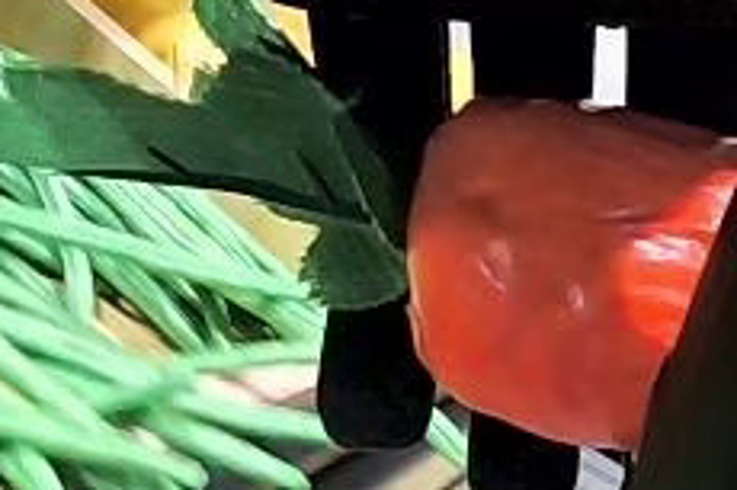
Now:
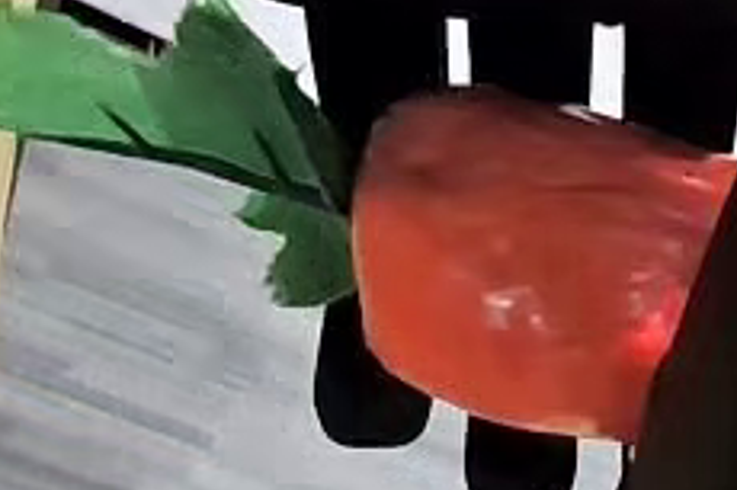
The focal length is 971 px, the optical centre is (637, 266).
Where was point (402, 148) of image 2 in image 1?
moved
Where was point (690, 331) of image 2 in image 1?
on the gripper
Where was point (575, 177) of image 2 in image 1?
moved
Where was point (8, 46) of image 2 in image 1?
moved
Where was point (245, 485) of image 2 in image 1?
out of view
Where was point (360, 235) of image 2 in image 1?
moved
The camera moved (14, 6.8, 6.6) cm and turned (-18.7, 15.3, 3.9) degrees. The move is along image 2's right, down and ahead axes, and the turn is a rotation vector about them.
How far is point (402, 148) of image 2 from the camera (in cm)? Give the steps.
Same point in image 1: it moved, so can't triangulate
Estimated depth ≈ 11.5 cm
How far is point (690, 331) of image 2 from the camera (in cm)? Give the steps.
Same point in image 1: it moves with the camera, so can't triangulate
Estimated depth ≈ 7.1 cm
